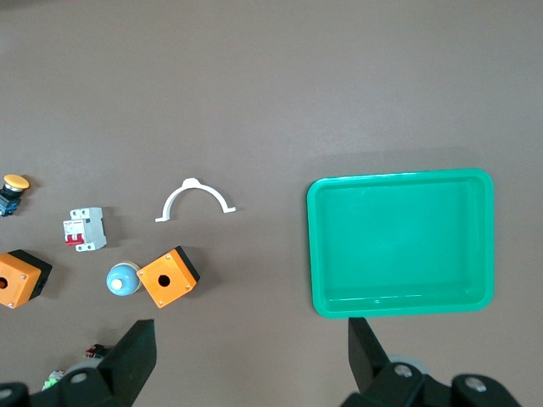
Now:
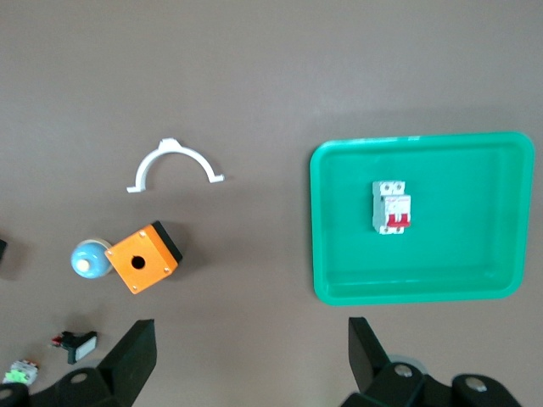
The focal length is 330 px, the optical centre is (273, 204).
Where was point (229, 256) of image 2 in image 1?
[240, 276]
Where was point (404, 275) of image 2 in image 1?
[391, 291]
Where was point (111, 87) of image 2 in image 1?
[144, 137]
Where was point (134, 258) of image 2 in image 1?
[160, 277]
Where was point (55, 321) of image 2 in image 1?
[89, 335]
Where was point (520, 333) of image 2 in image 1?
[498, 344]
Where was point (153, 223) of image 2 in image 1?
[176, 248]
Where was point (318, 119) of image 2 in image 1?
[313, 160]
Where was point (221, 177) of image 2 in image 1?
[233, 209]
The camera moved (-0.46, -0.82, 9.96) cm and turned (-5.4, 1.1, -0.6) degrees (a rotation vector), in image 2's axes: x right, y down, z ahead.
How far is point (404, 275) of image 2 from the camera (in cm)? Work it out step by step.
Match in image 1: (391, 291)
Lens distortion: small
Corrected for the turn = (391, 291) rotated by (5.4, -1.1, 0.6) degrees = (381, 259)
Shift in x = 381 - 404 = -23 px
Pixels from centre = 381 - 273 = 108 px
Depth = (focal length * move right - pixels from centre * move ahead) / shift = (330 * (-0.46) - 108 * 9.96) / (-23) = (-151.8 - 1075.68) / (-23) = -1227.48 / (-23) = 53.4 cm
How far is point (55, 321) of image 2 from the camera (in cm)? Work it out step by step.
Match in image 1: (89, 335)
Lens distortion: small
Corrected for the turn = (89, 335) rotated by (5.4, -1.1, 0.6) degrees = (85, 299)
Shift in x = 85 - 55 = 30 px
Pixels from centre = 85 - 273 = -188 px
Depth = (focal length * move right - pixels from centre * move ahead) / shift = (330 * (-0.46) - (-188) * 9.96) / 30 = (-151.8 - (-1872.48)) / 30 = 1720.68 / 30 = 57.4 cm
